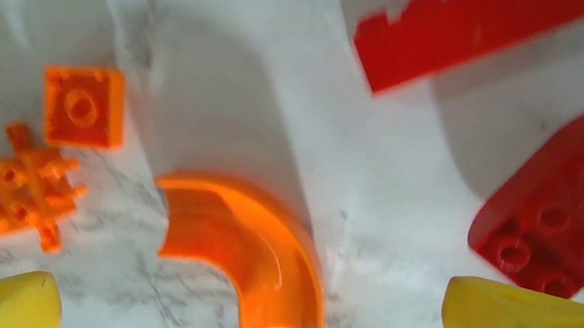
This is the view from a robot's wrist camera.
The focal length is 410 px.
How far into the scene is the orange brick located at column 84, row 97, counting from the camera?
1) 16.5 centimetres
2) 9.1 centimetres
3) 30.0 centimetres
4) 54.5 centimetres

1

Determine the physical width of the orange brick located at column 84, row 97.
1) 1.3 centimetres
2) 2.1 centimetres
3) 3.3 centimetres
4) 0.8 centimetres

3

